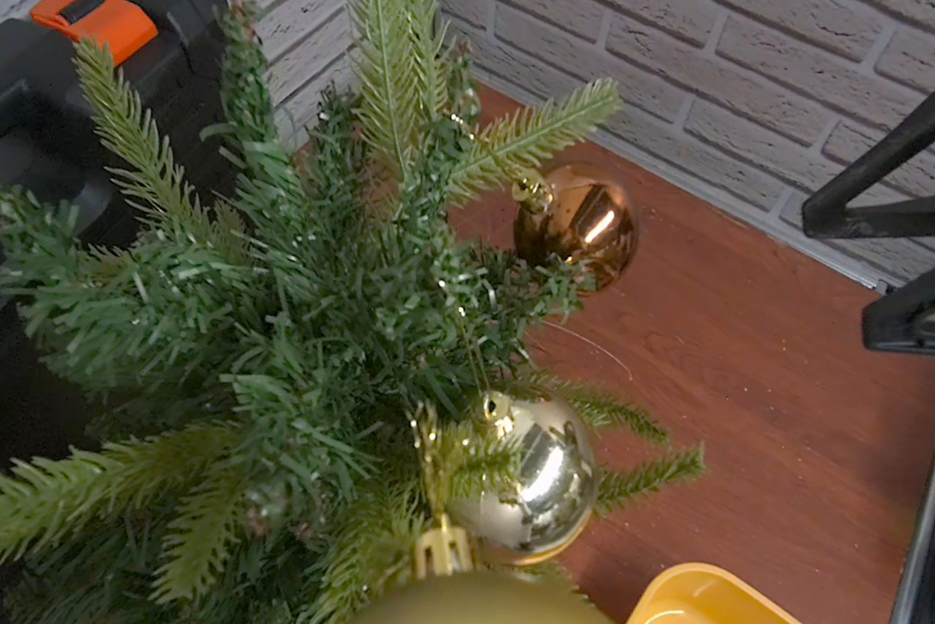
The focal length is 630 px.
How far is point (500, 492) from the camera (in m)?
0.18
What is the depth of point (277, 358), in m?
0.16
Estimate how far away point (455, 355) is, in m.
0.19
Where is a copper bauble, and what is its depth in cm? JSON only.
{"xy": [574, 212], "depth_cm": 21.9}
